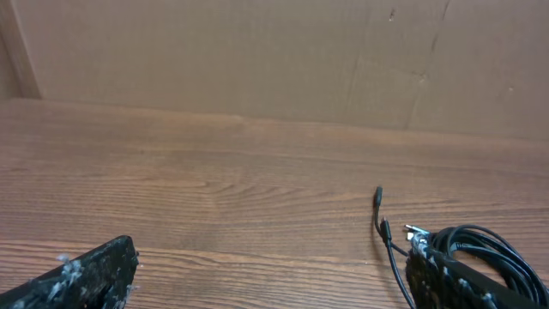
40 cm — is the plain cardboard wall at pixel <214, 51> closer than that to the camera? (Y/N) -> N
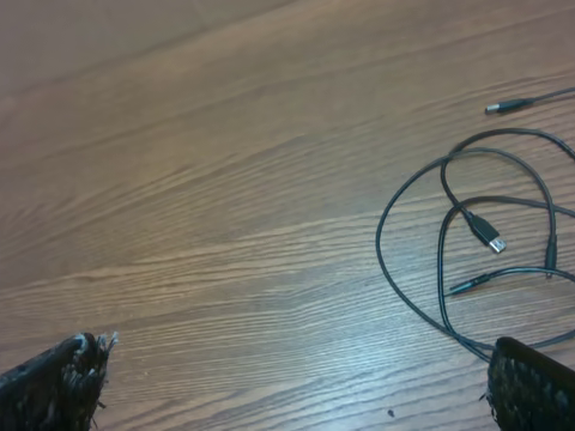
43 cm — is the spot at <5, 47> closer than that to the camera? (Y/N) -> N
